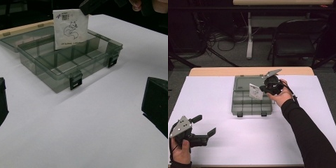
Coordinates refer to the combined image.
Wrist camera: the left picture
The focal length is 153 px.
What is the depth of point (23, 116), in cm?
22.7
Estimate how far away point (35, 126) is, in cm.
21.5
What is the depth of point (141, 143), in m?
0.205
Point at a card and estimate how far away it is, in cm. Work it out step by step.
Pixel: (71, 29)
Edge pixels: (54, 29), (86, 27)
Span in pixels = sqrt((86 - 54)^2 + (29 - 27)^2) = 32 px
Actual span ≈ 7.4 cm
Depth = focal length * actual span / span in pixels = 153 * 7.4 / 32 = 35.4 cm
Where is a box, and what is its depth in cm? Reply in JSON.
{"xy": [71, 59], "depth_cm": 34.7}
